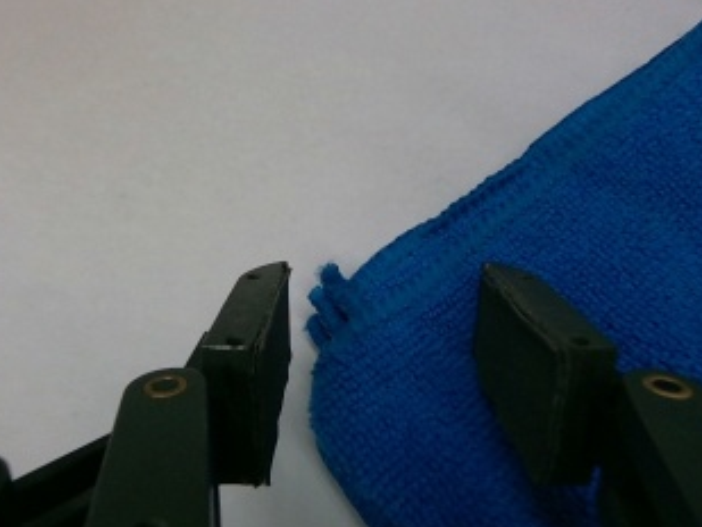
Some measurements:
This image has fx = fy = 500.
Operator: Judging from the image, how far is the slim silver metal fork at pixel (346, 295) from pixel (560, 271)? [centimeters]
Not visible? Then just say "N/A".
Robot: N/A
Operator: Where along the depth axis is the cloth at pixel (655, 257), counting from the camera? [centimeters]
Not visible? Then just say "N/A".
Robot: 9.8 centimeters
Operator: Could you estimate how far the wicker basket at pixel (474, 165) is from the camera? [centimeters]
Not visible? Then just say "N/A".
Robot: N/A
